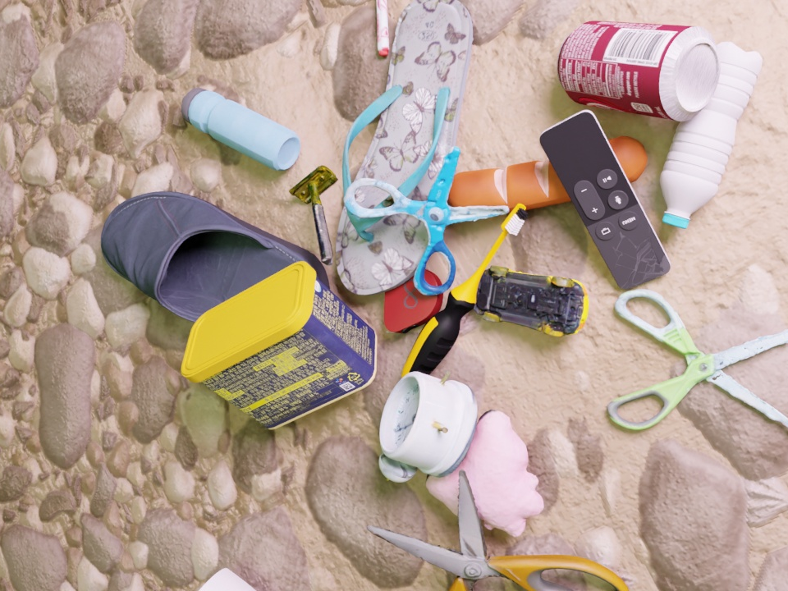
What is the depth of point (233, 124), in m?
0.695
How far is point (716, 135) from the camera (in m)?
0.546
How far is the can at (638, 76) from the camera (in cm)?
55.5
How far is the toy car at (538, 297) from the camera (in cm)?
62.9
